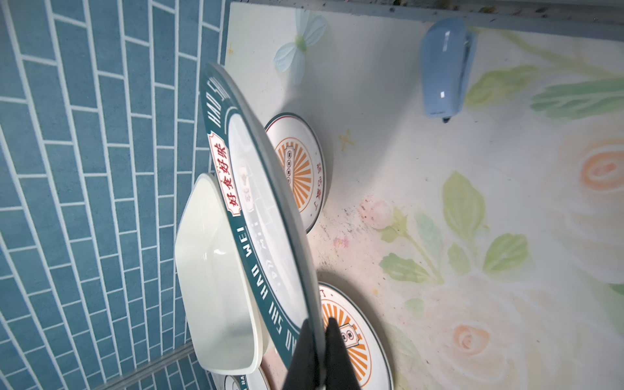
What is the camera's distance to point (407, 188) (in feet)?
0.732

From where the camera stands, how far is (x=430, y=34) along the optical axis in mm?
157

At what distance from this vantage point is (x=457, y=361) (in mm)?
206

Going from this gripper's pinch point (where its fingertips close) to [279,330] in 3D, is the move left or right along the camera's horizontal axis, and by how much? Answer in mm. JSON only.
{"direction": "left", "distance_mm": 27}

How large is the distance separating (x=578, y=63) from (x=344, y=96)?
0.187 meters

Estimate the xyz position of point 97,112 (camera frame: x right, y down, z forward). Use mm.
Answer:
(-416, -162, 416)

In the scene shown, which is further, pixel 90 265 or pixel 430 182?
pixel 90 265

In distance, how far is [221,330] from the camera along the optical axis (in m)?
0.632

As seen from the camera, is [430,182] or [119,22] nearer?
[430,182]

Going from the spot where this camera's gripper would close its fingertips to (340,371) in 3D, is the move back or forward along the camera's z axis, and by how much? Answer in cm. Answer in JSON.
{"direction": "back", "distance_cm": 3.1}

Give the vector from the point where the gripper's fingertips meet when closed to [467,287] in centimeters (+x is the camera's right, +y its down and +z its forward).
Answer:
(13.3, 1.8, 9.9)

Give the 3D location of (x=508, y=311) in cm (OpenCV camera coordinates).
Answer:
(15.2, 8.0, 17.4)

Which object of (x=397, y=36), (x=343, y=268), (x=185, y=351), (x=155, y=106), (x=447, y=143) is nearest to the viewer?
(x=447, y=143)

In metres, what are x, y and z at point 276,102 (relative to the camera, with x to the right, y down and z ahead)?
(-0.068, -0.158, 0.368)

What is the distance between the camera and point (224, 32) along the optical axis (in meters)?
0.477

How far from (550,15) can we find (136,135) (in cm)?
63.8

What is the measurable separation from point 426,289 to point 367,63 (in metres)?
0.231

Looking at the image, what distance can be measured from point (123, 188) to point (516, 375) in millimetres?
707

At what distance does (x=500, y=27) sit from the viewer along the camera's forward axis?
0.164 m

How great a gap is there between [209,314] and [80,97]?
551 millimetres

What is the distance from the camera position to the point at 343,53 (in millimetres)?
263

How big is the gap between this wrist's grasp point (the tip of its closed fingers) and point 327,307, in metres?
0.239

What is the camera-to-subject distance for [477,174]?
0.591 ft

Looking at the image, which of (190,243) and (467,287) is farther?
(190,243)

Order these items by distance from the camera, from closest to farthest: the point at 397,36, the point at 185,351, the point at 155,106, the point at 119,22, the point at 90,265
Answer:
1. the point at 397,36
2. the point at 119,22
3. the point at 155,106
4. the point at 90,265
5. the point at 185,351

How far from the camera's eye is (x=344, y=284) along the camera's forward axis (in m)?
0.299

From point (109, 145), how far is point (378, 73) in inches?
21.17
